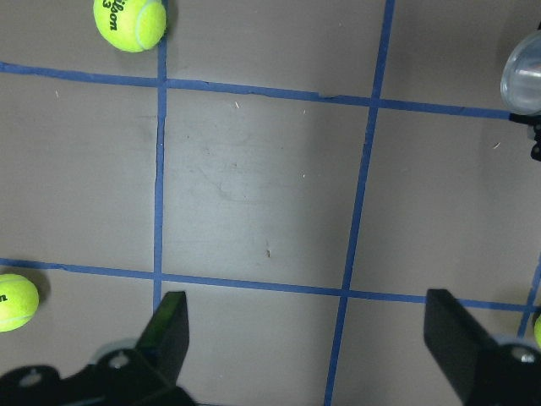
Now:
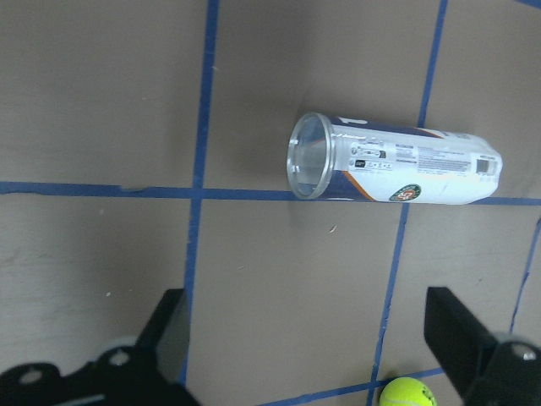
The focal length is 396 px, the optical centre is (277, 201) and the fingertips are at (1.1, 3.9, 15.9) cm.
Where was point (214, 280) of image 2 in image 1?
[383, 177]
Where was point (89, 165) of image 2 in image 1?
[298, 76]
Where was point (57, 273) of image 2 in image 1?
[272, 155]
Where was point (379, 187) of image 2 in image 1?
out of view
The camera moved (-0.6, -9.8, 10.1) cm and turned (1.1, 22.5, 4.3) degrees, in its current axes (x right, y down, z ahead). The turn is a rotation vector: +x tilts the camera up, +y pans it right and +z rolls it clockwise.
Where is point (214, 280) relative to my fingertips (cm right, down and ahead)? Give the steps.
Match in image 1: (383, 177)
Lens distortion: small
With the camera's turn undone = (383, 177) rotated by (-1.1, -22.5, -4.3) degrees = (223, 183)
Disparity in y = 183 - 280 = -97 px
Pixels from centre = 183 - 201 = -18 px
Depth = (focal length * move down - pixels from centre * move ahead) / disparity = (396 * (-9.8) - (-18) * 10.1) / (-97) = (-3880.8 - (-181.8)) / (-97) = -3699 / (-97) = 38.1 cm
Right of the camera = (x - centre x) * depth / focal length = (214 - 277) * 38.1 / 396 = -6.1 cm
Down from the camera = (y - centre y) * depth / focal length = (280 - 201) * 38.1 / 396 = 7.6 cm
Offset = (right, down, depth) - fingertips = (-6.1, 7.6, 38.1) - (1.1, 3.9, 15.9) = (-7.2, 3.7, 22.2) cm
If I closed now, would that point be between the fingertips? no
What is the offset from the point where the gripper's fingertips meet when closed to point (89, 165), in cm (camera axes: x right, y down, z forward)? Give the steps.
Match in image 1: (298, 76)
Lens distortion: small
With the camera's turn undone = (298, 76) rotated by (-1.1, -22.5, -4.3) degrees = (127, 82)
Disparity in y = 82 - 165 = -83 px
Pixels from centre = 82 - 201 = -119 px
Depth = (focal length * move down - pixels from centre * move ahead) / disparity = (396 * (-9.8) - (-119) * 10.1) / (-83) = (-3880.8 - (-1201.9)) / (-83) = -2678.9 / (-83) = 32.3 cm
Right of the camera = (x - centre x) * depth / focal length = (89 - 277) * 32.3 / 396 = -15.3 cm
Down from the camera = (y - centre y) * depth / focal length = (165 - 201) * 32.3 / 396 = -2.9 cm
Offset = (right, down, depth) - fingertips = (-15.3, -2.9, 32.3) - (1.1, 3.9, 15.9) = (-16.4, -6.8, 16.4) cm
If I closed now, would that point be between the fingertips? no
